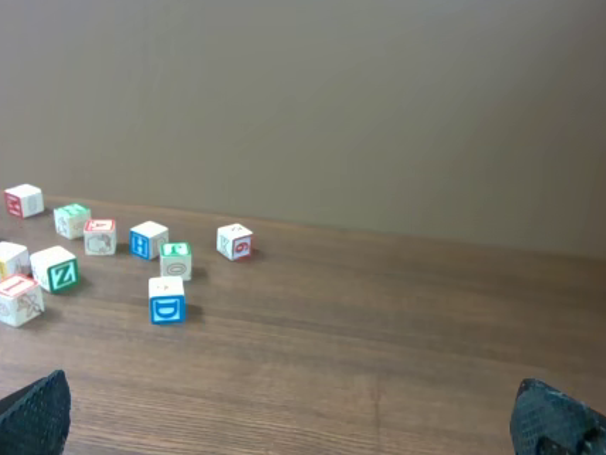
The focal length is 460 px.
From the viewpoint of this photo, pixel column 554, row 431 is 8.1 centimeters away.
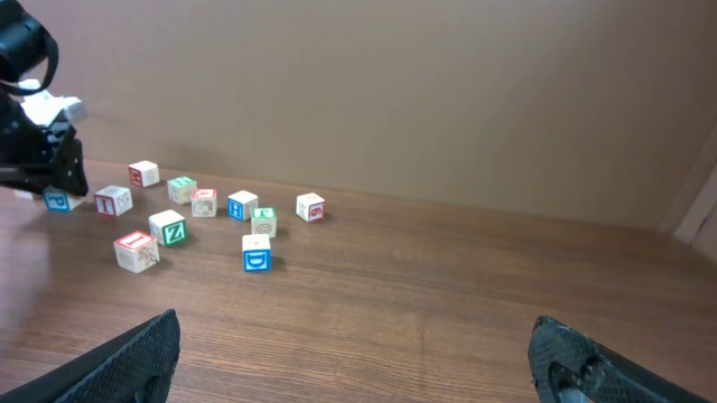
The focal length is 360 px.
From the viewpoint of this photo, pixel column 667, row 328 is 38.5 centimeters away.
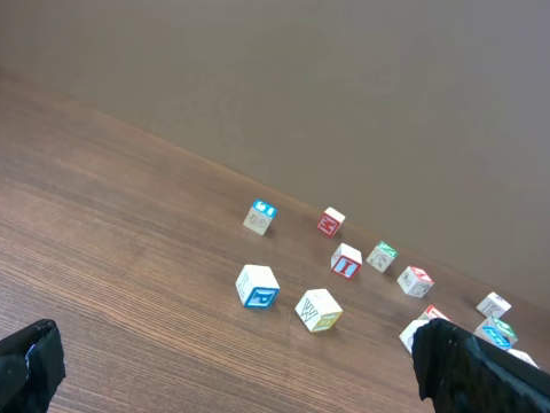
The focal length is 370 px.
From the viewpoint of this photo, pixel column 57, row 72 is 56.3 centimeters away.
